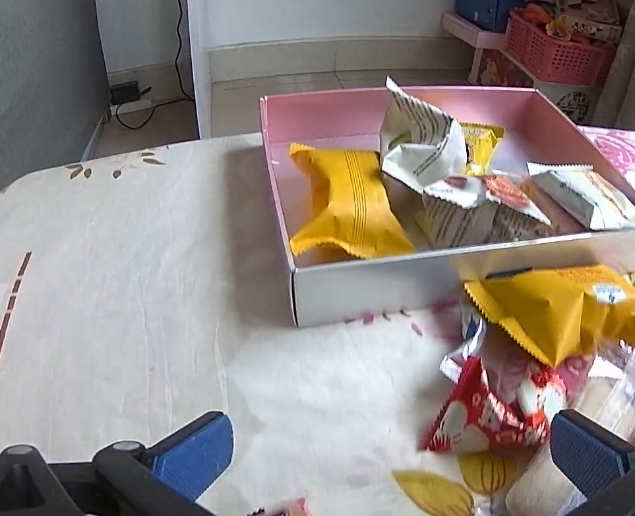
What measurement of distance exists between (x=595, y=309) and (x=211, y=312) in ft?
0.70

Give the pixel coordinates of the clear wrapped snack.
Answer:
(606, 414)

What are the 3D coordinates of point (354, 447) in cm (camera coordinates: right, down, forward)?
(1.6, 9.1, 22.3)

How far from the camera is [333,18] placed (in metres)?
1.16

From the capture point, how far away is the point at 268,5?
1.10 metres

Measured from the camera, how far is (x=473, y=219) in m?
0.27

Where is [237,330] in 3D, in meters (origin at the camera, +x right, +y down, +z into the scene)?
(-0.046, 0.040, 0.273)

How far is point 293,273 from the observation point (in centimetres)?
24.3

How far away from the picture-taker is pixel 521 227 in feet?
0.85

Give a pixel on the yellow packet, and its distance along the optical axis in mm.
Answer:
(567,315), 219 mm

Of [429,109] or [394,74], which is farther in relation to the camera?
[394,74]

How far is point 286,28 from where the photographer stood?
115.9 centimetres

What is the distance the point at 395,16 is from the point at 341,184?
3.542ft

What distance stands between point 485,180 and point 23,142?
62.5cm

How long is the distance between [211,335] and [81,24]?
863 millimetres

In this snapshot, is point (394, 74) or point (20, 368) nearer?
point (20, 368)

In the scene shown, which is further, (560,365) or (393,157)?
(393,157)

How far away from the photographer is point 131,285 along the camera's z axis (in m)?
0.30

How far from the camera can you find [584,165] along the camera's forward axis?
13.85 inches
